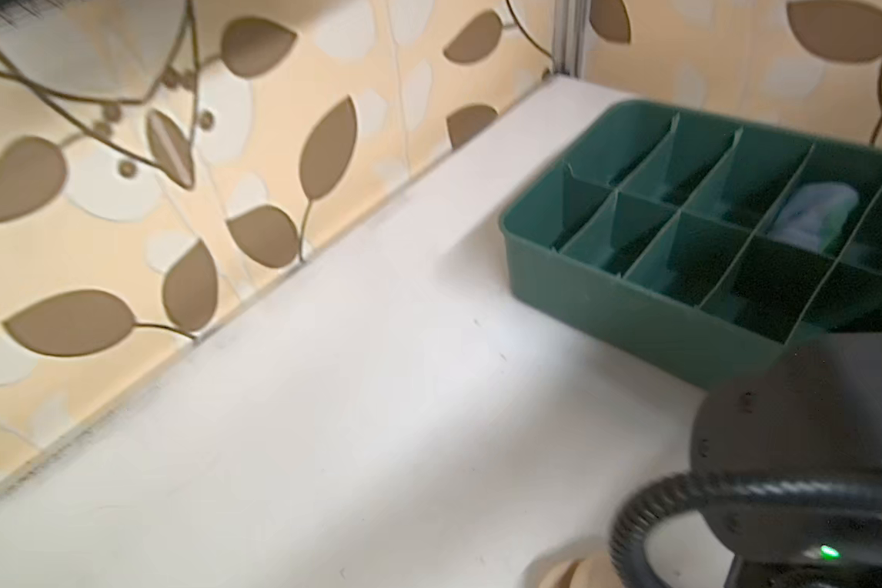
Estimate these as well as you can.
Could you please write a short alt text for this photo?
A divided storage box sits on a white surface in a corner, with part of a dark device in the foreground.

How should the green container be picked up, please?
Please hold it by its outer walls and keep it level, rather than pulling on the thin dividers inside.

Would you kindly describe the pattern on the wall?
The wall has a botanical pattern of brown and pale leaves on thin dark stems over a cream-yellow background.

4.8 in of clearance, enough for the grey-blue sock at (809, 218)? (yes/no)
Yes.

